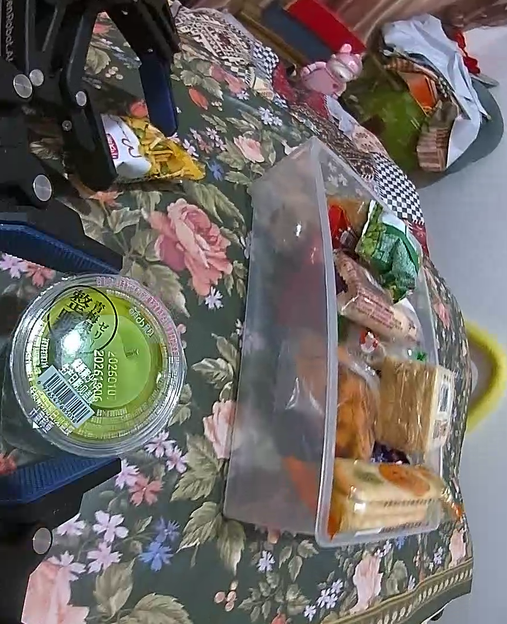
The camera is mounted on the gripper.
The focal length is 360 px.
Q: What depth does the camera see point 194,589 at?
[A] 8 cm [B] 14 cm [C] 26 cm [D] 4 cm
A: [B]
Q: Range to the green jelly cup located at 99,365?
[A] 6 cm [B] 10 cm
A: [B]
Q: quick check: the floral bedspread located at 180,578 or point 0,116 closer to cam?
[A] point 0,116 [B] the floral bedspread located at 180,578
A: [A]
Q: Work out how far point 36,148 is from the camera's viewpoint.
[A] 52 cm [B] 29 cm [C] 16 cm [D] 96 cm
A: [C]
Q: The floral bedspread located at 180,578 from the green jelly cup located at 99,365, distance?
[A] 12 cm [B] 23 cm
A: [A]
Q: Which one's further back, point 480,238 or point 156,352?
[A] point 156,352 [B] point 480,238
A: [B]
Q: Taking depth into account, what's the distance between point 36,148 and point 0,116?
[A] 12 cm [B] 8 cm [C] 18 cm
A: [A]
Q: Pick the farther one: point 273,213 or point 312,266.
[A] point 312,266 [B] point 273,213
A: [B]
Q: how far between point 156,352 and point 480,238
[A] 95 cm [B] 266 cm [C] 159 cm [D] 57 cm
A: [C]
